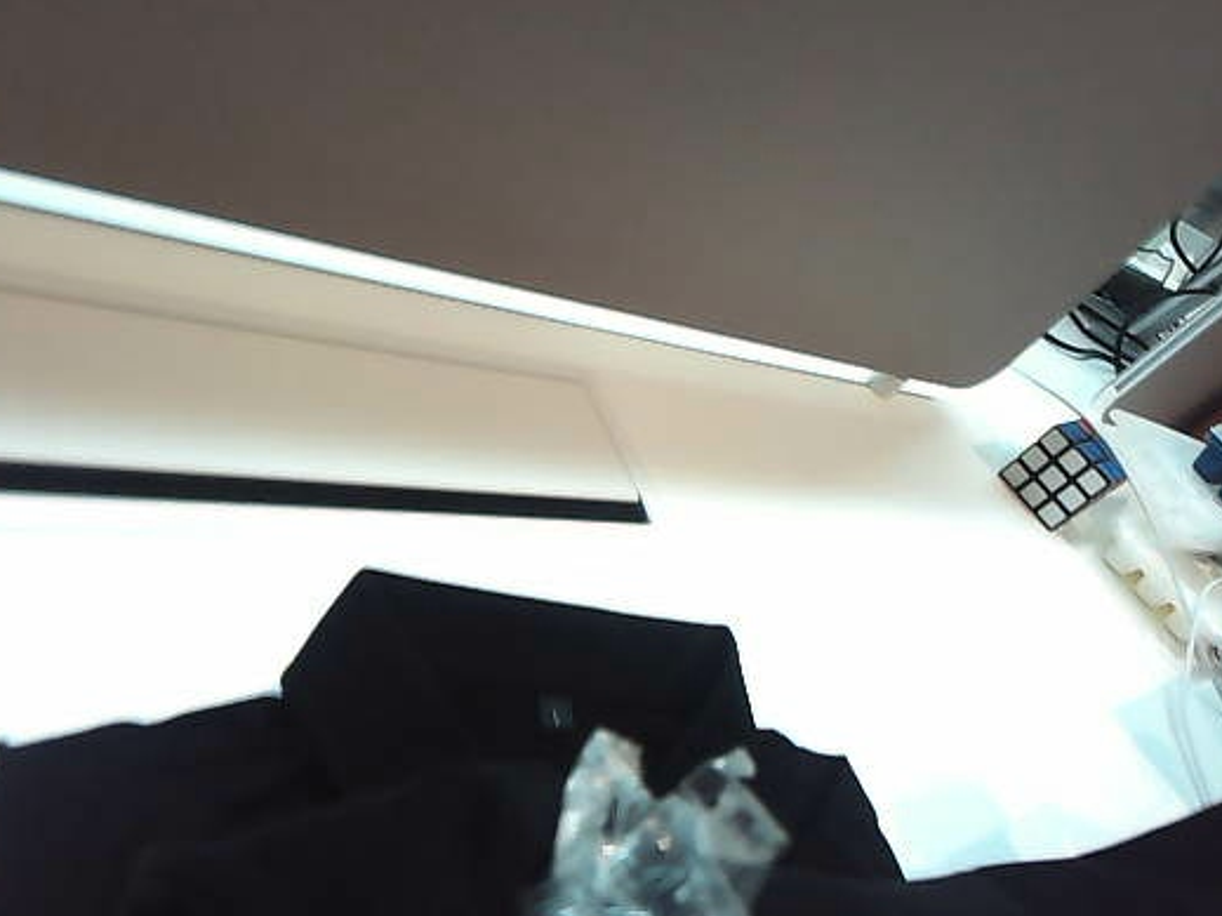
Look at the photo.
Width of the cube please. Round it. I'd put it at 7 cm.
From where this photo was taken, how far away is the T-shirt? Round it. Somewhere near 35 cm.
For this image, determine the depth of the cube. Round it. About 81 cm.
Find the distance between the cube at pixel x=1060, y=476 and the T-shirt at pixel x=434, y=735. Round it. Straight line: 61 cm.
